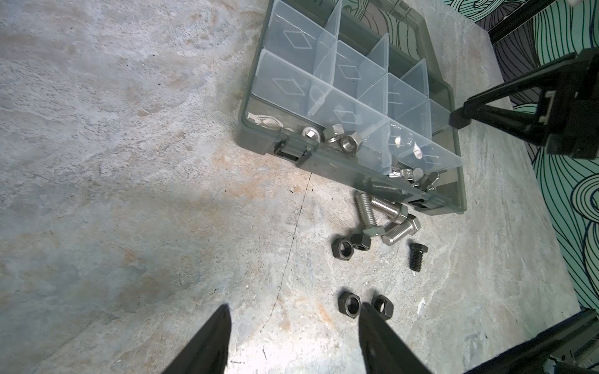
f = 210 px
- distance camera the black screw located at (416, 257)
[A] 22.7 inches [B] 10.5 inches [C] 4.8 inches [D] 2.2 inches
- B
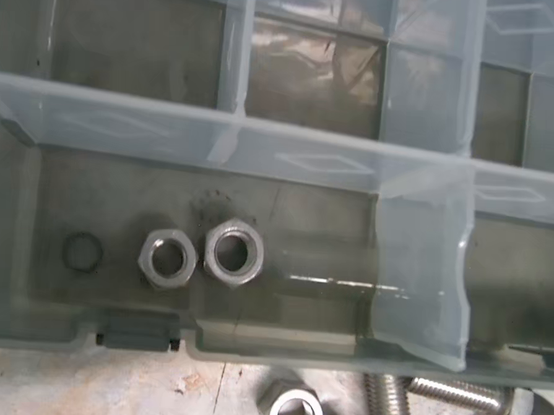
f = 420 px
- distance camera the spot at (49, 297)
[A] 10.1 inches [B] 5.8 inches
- B
